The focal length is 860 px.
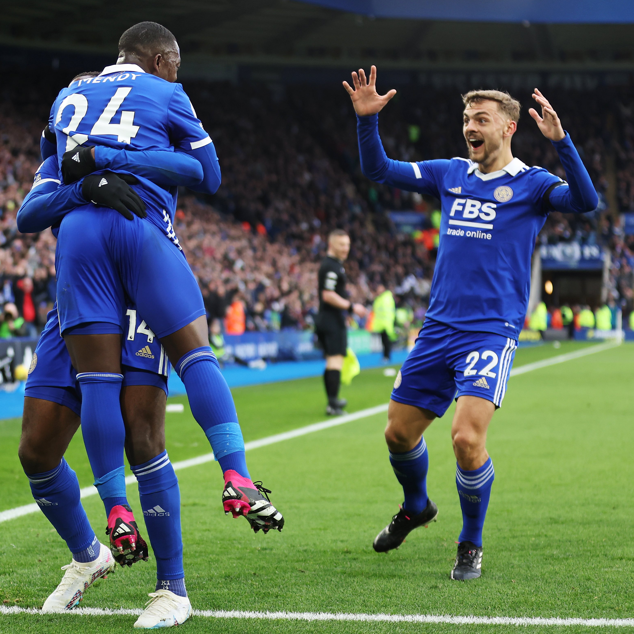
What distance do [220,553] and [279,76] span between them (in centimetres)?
3817

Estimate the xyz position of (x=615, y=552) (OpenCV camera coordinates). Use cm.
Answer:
(144, 114, 417)

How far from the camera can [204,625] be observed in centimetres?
315

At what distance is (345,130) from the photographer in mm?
39687

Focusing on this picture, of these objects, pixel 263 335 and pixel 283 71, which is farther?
pixel 283 71

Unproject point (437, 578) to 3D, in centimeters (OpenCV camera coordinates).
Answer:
(54, 116, 383)

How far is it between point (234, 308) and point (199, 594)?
17.3 metres

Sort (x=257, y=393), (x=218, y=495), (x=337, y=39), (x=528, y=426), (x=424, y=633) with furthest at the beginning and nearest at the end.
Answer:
1. (x=337, y=39)
2. (x=257, y=393)
3. (x=528, y=426)
4. (x=218, y=495)
5. (x=424, y=633)

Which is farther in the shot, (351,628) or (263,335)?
(263,335)

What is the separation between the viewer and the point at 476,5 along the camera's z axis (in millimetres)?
31153

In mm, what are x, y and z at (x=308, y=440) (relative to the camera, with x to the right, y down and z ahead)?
(-83, 1229, 8629)

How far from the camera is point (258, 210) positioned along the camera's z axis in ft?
105

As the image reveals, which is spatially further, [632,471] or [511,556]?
[632,471]

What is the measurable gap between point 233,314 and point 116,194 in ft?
58.6

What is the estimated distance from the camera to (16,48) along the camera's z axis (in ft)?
106

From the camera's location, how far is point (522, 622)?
313 centimetres

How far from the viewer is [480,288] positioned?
416cm

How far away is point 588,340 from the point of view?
119 feet

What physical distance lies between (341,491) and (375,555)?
174cm

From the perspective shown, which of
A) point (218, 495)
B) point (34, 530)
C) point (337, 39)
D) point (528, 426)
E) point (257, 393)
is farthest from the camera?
point (337, 39)

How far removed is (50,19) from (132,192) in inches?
1241

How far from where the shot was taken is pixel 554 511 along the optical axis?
5.27 m

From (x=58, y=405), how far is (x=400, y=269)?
105 ft
